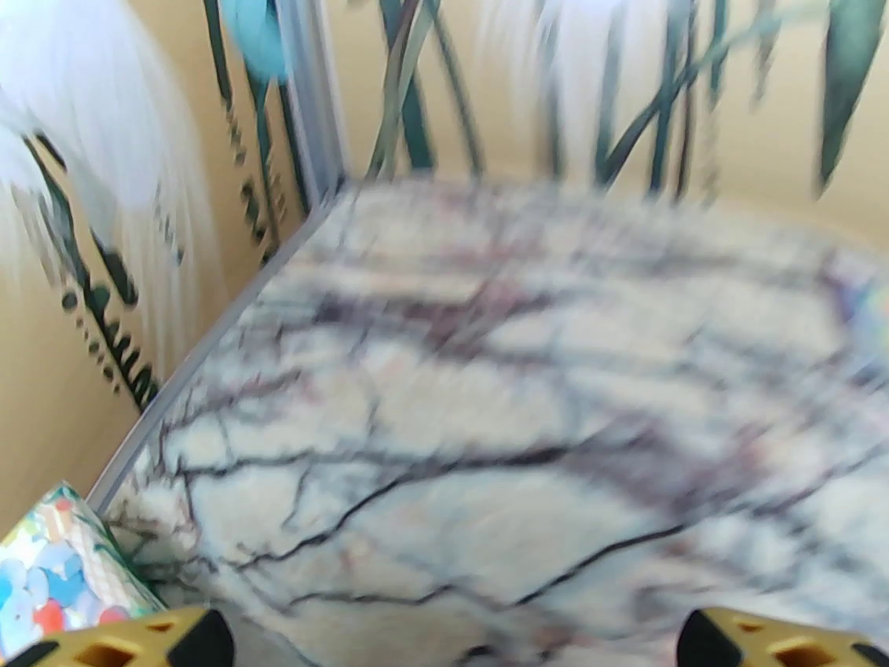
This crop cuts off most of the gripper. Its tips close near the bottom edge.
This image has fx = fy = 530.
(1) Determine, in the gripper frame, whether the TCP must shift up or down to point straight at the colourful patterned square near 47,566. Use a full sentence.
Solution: To aim directly at the colourful patterned square near 47,566, the end effector must shift, in its own frame, down.
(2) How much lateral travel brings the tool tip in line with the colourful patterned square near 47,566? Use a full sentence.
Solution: Centering the tool tip on the colourful patterned square near 47,566 calls for a sideways translation of 16 cm to the left.
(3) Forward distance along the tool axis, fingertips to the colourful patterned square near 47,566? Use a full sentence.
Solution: In the pointing direction, the distance still to close between the jaws and the colourful patterned square near 47,566 is 4 cm.
